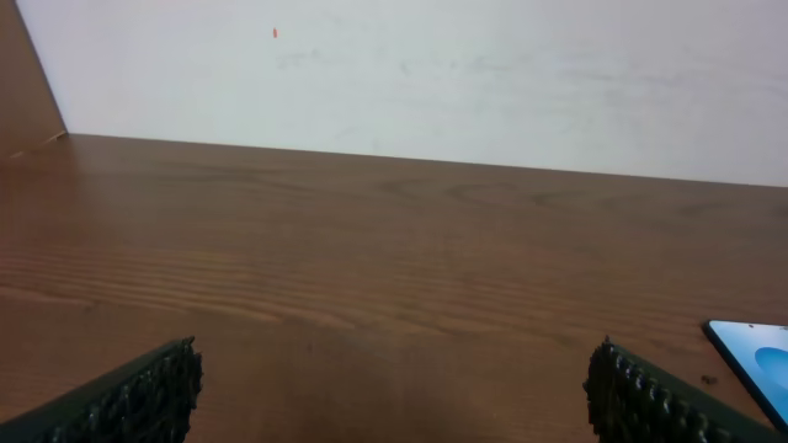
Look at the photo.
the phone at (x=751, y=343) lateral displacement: Right: 0.285 metres
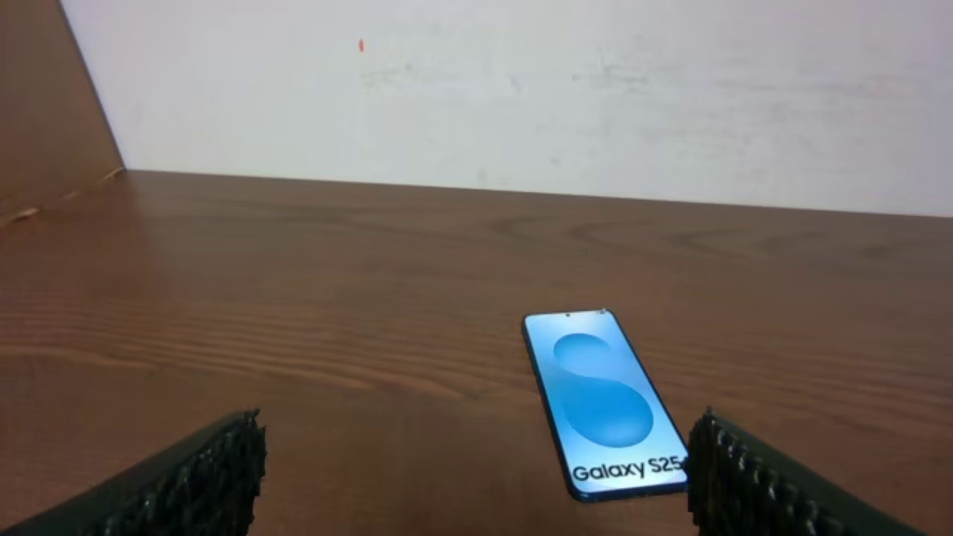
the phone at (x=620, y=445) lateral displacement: Right: 0.083 metres
